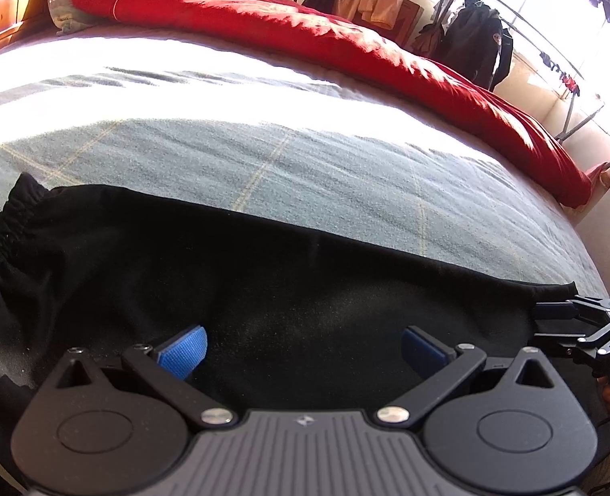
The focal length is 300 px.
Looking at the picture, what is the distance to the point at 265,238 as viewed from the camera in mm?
182

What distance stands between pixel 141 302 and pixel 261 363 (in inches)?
2.80

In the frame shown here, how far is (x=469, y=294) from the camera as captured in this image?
8.91 inches

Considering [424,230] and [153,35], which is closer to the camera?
[424,230]

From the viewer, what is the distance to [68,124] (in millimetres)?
219

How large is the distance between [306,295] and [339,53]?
61.3 cm

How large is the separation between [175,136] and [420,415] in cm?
28.6

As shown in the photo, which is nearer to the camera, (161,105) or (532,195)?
(161,105)

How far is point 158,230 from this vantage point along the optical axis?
16.0 centimetres

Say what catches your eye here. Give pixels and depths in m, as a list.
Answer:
- black garment (268, 292): 0.170 m

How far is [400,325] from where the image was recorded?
7.39 inches

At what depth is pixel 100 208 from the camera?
14.5 centimetres

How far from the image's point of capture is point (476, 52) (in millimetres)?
1127

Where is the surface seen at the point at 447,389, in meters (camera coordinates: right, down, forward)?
(0.038, 0.037, 0.067)

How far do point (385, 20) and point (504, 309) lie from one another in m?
1.719

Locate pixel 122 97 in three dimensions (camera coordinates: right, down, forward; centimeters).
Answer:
(-21.5, -18.0, 27.6)

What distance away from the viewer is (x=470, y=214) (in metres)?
0.346

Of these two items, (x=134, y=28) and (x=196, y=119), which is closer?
(x=196, y=119)
